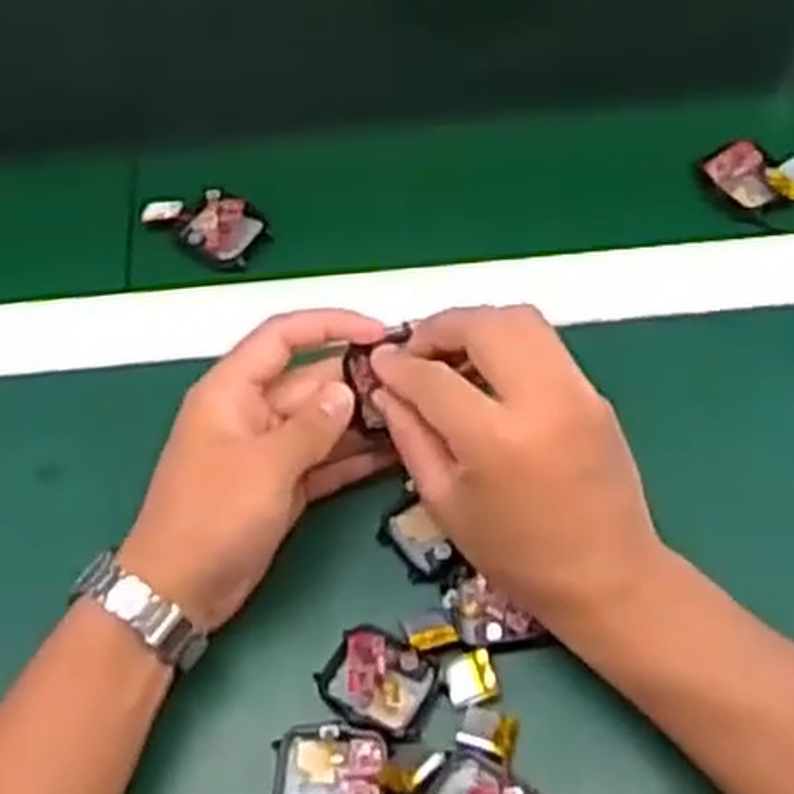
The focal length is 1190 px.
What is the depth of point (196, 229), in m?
0.607
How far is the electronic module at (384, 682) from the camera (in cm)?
48.0
